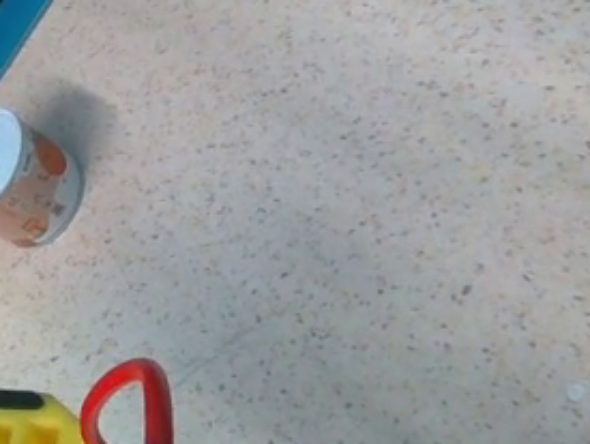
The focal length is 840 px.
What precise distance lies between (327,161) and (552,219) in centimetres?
12.0

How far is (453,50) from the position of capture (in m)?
0.456

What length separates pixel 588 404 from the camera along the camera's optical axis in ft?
1.218

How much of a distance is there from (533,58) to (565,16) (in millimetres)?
26

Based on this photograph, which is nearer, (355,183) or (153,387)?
(153,387)

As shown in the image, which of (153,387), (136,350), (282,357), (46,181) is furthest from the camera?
(46,181)

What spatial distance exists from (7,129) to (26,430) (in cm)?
31.7

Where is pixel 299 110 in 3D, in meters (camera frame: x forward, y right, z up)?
(0.486, 0.001, 0.064)

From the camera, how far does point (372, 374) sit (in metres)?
0.414

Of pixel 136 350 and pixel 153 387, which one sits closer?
pixel 153 387

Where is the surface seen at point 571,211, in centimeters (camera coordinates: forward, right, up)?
(40.1, 12.2, 0.5)

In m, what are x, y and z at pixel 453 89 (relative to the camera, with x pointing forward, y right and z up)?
(0.449, 0.080, 0.069)

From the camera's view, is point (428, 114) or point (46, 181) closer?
point (428, 114)

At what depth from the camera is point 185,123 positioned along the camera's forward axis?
520 millimetres

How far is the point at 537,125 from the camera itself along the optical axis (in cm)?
42.2

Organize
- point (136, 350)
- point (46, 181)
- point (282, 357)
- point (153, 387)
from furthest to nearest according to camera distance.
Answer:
1. point (46, 181)
2. point (136, 350)
3. point (282, 357)
4. point (153, 387)

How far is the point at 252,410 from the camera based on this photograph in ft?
1.421

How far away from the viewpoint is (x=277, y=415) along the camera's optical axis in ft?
1.397

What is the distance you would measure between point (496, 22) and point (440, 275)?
0.137 metres

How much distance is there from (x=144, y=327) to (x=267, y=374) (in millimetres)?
85

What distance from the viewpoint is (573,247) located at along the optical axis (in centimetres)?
39.6

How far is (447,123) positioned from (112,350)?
225 mm

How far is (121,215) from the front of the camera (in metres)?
0.516
